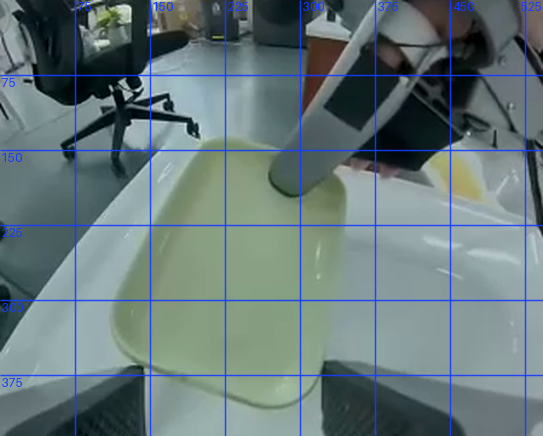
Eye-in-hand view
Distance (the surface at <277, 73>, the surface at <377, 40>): 194.3 cm.
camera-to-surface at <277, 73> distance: 178.7 cm.
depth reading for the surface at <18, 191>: 84.0 cm.
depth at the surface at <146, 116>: 103.8 cm.
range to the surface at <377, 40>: 10.3 cm.
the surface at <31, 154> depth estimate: 103.3 cm.
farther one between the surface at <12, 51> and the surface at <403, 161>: The surface at <12, 51>.
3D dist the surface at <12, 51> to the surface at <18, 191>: 498.1 cm.
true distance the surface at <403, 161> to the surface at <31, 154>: 163.5 cm.
